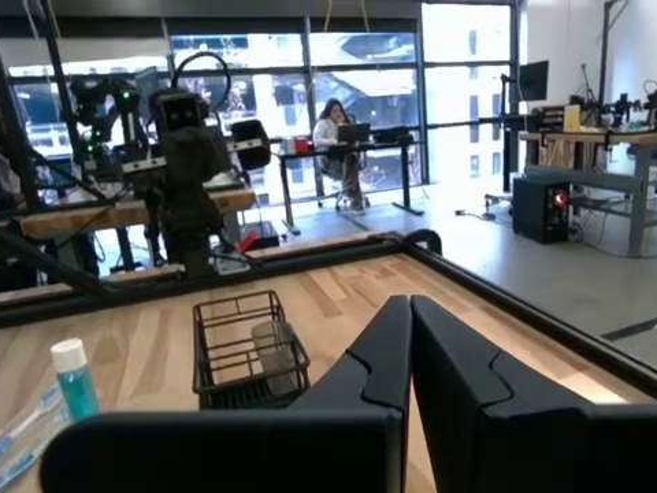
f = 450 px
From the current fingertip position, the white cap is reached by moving 0.261 meters to the left, 0.155 meters down and 0.210 meters forward.
